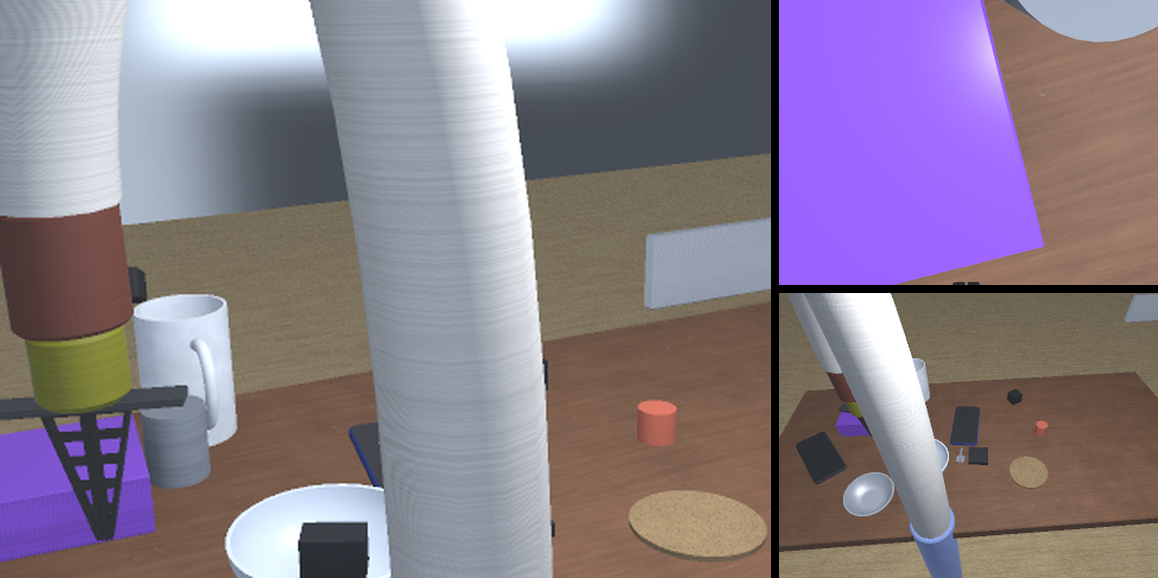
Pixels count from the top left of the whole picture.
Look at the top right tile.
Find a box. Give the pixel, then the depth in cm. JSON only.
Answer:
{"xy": [869, 143], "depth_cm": 10.6}

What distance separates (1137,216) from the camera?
0.559 ft

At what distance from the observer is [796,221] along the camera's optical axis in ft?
0.378

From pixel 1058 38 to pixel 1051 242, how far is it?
0.089 metres

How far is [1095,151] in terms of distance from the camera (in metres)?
0.157

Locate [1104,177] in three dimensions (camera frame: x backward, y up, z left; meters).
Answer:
(-0.162, -0.015, -0.057)

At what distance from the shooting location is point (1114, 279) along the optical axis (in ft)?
0.605

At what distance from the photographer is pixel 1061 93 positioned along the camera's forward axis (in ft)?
0.483

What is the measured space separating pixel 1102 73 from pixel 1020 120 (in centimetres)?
3.5

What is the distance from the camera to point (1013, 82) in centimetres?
14.5

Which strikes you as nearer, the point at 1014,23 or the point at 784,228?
the point at 784,228

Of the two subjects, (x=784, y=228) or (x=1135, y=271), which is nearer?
(x=784, y=228)

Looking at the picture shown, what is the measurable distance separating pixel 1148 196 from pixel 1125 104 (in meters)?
0.045

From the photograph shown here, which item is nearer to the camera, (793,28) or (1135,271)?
(793,28)

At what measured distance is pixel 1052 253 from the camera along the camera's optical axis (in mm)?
177

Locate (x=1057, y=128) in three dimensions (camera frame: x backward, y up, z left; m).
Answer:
(-0.153, 0.005, -0.035)

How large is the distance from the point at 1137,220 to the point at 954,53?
122 millimetres

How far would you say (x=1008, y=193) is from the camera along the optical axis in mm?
114
